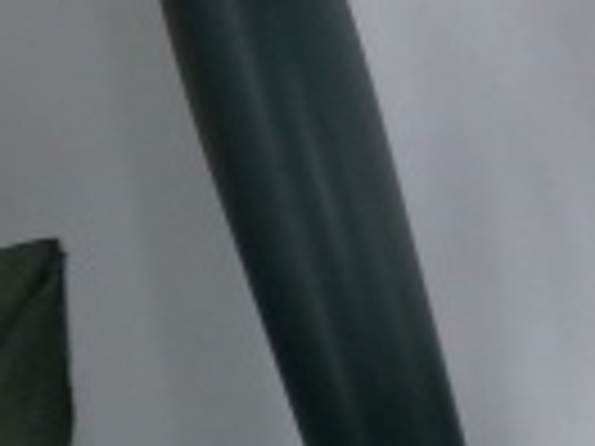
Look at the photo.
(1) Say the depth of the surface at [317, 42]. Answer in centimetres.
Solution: ~9 centimetres
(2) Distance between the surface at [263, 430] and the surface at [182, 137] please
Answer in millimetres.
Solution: ~54 millimetres
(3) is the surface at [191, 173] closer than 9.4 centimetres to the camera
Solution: no
